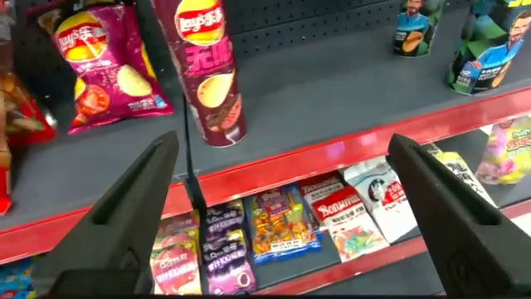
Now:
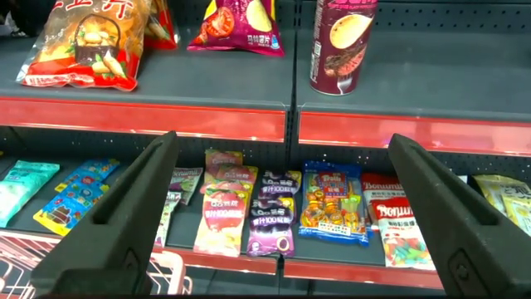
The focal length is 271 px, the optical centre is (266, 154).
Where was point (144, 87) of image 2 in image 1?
[23, 201]
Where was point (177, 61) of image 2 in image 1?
[60, 150]
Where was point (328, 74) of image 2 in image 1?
[214, 130]
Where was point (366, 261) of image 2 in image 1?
[323, 264]
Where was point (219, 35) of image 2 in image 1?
[97, 112]
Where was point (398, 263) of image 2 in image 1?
[351, 255]
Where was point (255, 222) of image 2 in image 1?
[210, 267]
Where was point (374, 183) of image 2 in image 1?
[311, 185]
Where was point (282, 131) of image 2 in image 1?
[188, 199]
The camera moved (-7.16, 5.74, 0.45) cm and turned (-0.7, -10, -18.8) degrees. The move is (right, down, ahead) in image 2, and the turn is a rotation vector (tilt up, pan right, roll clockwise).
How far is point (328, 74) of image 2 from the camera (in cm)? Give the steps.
In image 1: (214, 130)
Lens distortion: small
Without the rotation = (214, 130) rotated by (0.7, 10, 18.8) degrees = (272, 119)
Shift in x = 272 − 328 = -56 px
Pixels from centre = 272 − 266 = 6 px
Depth = (focal length × move right − pixels from centre × move ahead) / shift = (271 × (-7.16) − 6 × 0.45) / (-56) = (-1940.36 − 2.7) / (-56) = -1943.06 / (-56) = 34.7 cm
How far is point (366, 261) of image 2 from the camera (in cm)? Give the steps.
In image 1: (323, 264)
Lens distortion: small
Without the rotation = (323, 264) rotated by (0.7, 10, 18.8) degrees = (333, 285)
Shift in x = 333 − 366 = -33 px
Pixels from centre = 333 − 266 = 67 px
Depth = (focal length × move right − pixels from centre × move ahead) / shift = (271 × (-7.16) − 67 × 0.45) / (-33) = (-1940.36 − 30.15) / (-33) = -1970.51 / (-33) = 59.7 cm
